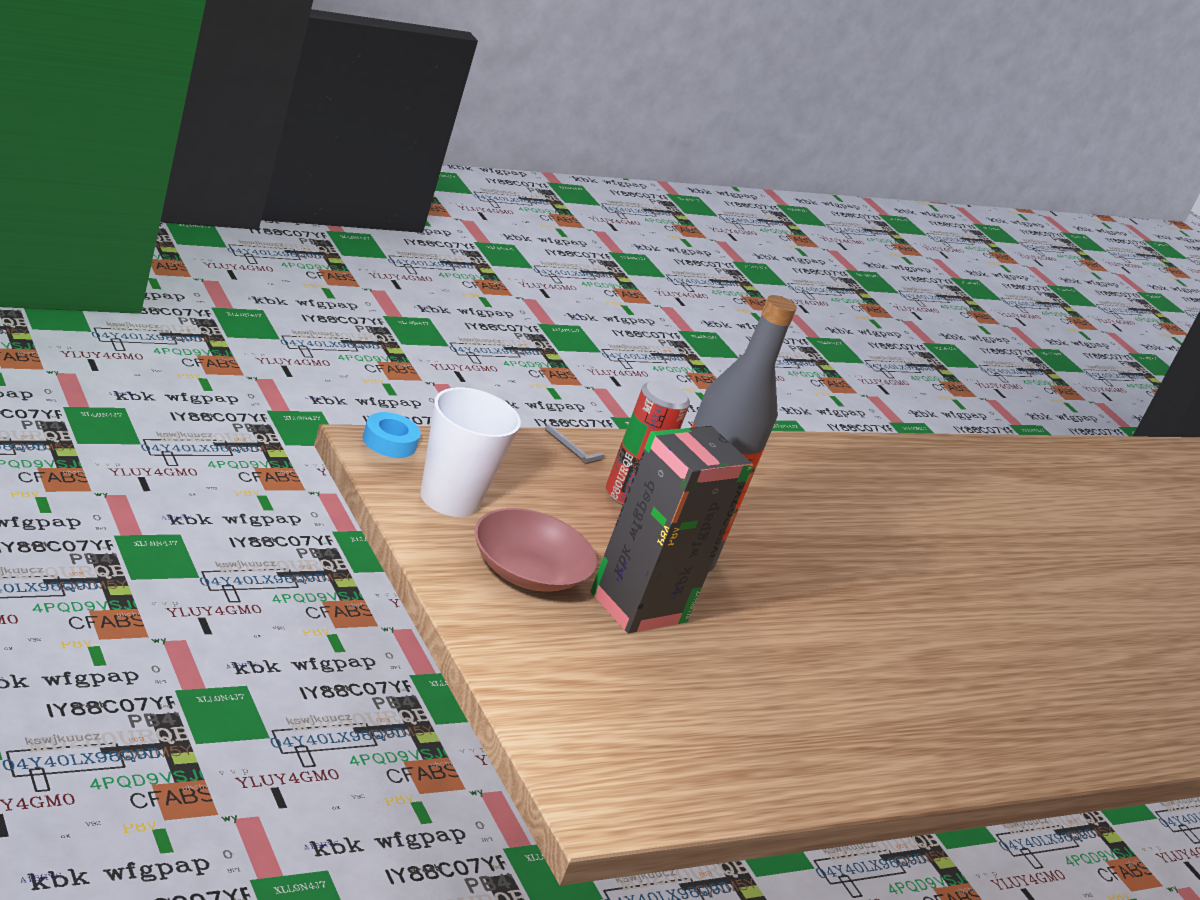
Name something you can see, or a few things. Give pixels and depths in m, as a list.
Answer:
- hex key (573, 447): 1.978 m
- cup (463, 451): 1.750 m

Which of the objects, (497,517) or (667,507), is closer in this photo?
(667,507)

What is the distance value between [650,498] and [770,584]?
0.257 m

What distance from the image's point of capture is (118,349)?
3.556 meters

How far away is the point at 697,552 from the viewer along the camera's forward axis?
170.8 centimetres

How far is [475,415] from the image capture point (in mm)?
1819

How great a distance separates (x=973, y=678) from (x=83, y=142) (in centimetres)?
224.6

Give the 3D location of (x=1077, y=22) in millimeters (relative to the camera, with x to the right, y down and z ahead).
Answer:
(1520, -1360, 5723)

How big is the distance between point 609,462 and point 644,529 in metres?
0.309

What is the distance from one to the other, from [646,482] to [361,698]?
133.1cm

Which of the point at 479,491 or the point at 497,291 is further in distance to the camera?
the point at 497,291

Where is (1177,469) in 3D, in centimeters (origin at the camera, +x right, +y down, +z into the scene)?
(78.8, 2.7, 245.4)

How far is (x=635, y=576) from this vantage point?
67.07 inches

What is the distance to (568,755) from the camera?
154.0 centimetres

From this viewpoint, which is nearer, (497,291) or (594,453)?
(594,453)

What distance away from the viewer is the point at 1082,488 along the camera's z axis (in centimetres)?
230.9

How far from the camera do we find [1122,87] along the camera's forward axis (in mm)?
6003

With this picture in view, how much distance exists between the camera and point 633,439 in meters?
1.883
